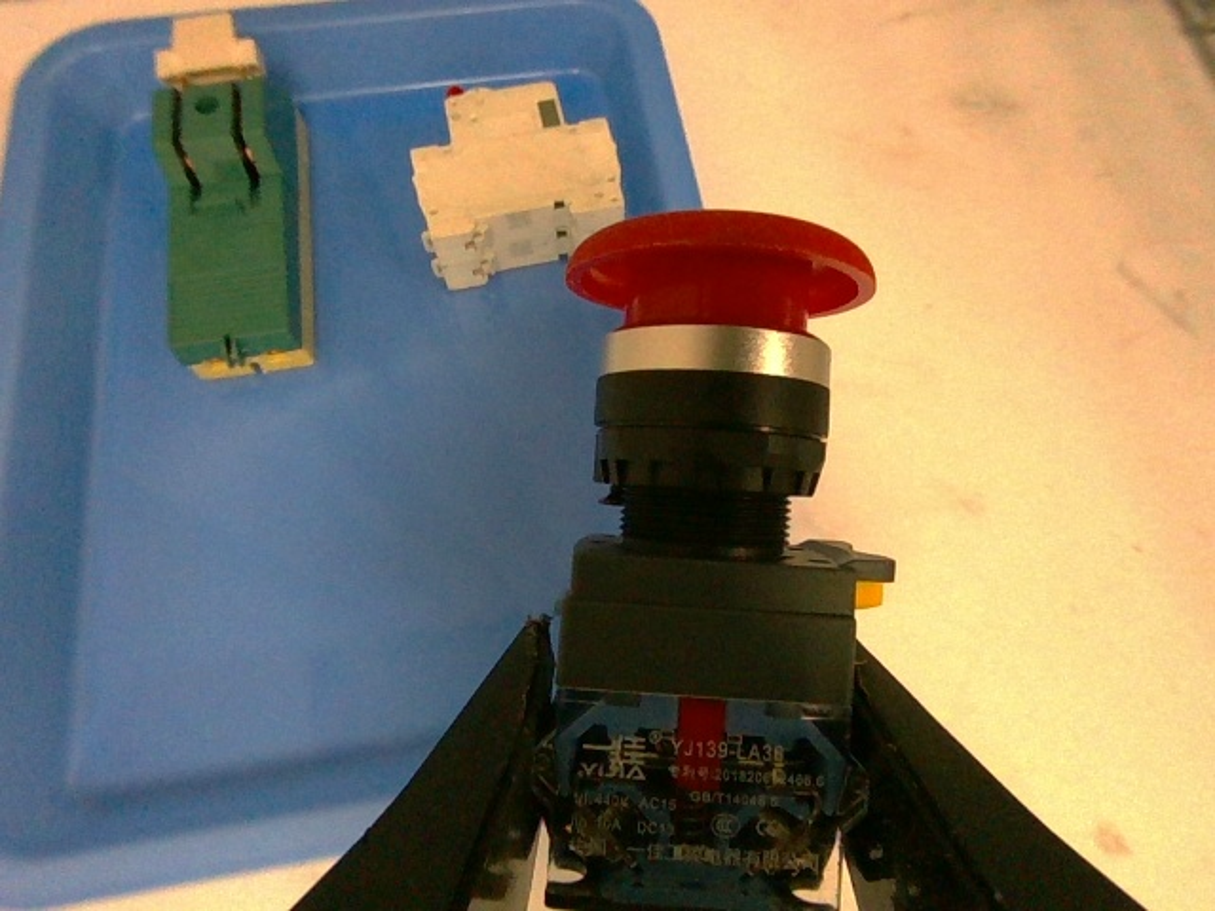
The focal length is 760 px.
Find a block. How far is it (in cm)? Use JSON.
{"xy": [234, 217], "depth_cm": 27.6}
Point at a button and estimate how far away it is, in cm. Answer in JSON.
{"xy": [712, 515], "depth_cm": 8.4}
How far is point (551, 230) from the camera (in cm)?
29.1
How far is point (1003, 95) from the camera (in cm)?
35.2
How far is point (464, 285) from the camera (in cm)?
30.1
